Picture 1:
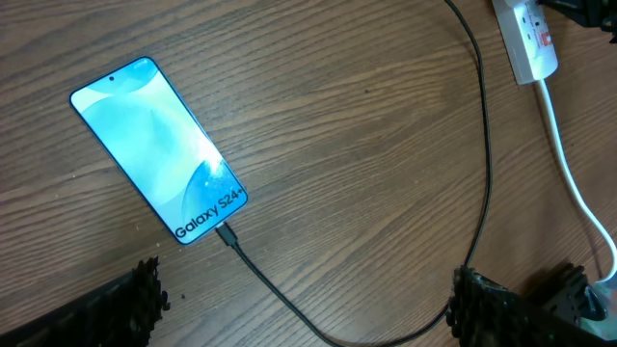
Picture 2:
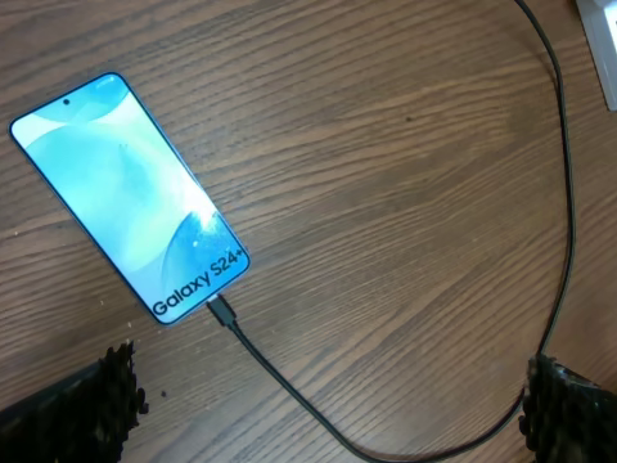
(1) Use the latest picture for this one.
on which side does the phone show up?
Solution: left
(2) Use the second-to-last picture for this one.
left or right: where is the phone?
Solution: left
